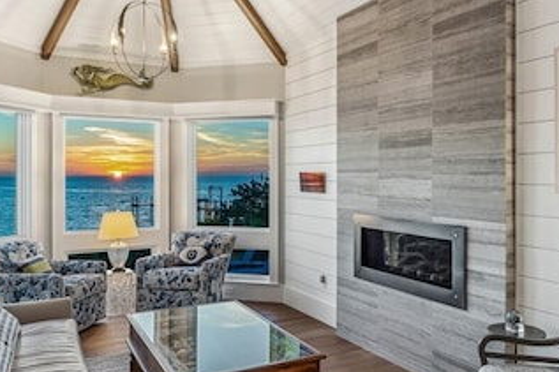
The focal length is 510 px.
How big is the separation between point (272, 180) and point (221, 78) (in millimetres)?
1416

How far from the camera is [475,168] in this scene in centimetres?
331

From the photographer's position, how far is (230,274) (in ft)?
20.7

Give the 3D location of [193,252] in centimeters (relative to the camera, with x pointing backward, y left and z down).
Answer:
(-550, 89, 70)

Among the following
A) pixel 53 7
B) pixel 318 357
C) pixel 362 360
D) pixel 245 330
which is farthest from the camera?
pixel 53 7

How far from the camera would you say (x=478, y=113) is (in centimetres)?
328

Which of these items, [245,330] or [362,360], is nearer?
[245,330]

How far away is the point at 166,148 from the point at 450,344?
13.7 ft

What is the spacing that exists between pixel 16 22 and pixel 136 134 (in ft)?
5.69

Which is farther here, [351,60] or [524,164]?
[351,60]

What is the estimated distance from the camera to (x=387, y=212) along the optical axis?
419 centimetres

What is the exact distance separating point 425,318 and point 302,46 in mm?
3225

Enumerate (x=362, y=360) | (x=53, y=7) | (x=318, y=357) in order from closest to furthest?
(x=318, y=357) < (x=362, y=360) < (x=53, y=7)

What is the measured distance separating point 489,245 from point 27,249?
4.12 meters

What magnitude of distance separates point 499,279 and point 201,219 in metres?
4.08

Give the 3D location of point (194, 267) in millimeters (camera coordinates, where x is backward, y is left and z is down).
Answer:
(-5303, 839, 821)

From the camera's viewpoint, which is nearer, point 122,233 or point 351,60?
point 351,60

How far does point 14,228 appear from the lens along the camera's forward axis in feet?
19.2

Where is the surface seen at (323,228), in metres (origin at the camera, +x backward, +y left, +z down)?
(-5.29, -0.47, 0.44)

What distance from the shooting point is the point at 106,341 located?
183 inches

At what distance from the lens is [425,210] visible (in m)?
3.76

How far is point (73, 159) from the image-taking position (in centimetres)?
619

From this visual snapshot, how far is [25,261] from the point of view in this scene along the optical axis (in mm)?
4844
